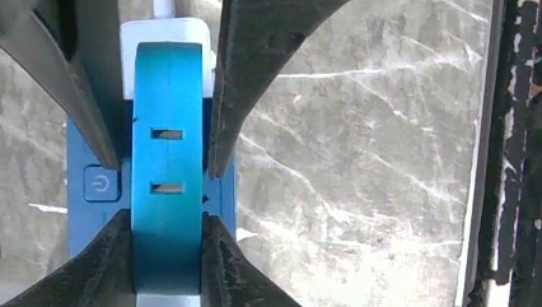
Looking at this photo, what's the depth of point (463, 94)? 28.6 centimetres
distance from camera to point (439, 17)? 28.6 centimetres
What's the camera's distance to point (261, 156)? 27.8 centimetres
Estimate the camera's range to point (239, 158). 27.7 centimetres
Guess how far point (524, 293) is from the lens. 28.4 centimetres
